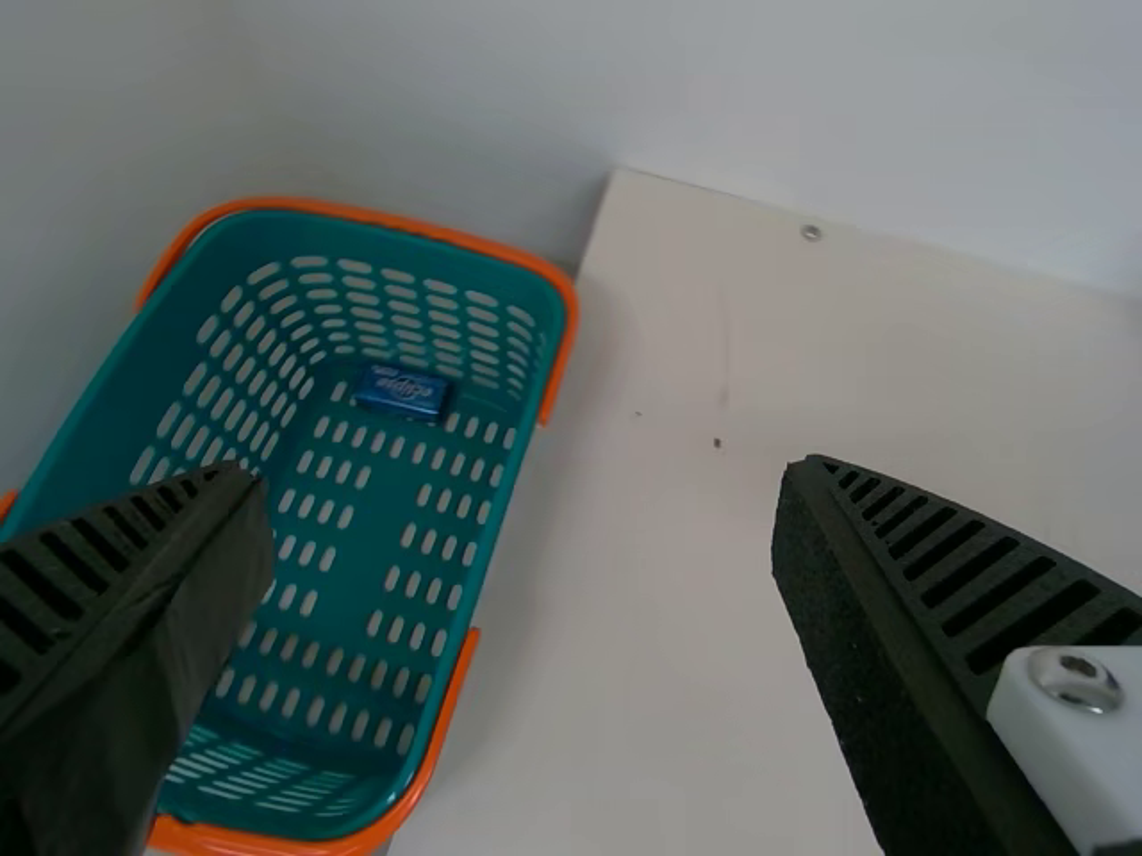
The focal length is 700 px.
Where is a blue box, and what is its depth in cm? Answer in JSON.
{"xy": [404, 393], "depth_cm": 62.6}
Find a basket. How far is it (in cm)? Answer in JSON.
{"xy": [118, 430], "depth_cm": 42.3}
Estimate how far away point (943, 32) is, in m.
0.43
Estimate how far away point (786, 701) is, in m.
0.41
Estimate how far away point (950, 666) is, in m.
0.07
